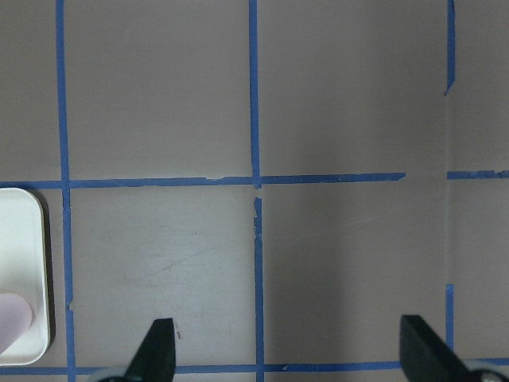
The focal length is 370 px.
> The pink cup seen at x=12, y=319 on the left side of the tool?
yes
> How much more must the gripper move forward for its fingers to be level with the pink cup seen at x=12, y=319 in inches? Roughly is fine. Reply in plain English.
I'd say 10 inches.
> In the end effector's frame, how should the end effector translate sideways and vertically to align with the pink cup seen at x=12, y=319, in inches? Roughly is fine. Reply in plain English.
It's 12 inches left and 5 inches down in the gripper's frame.
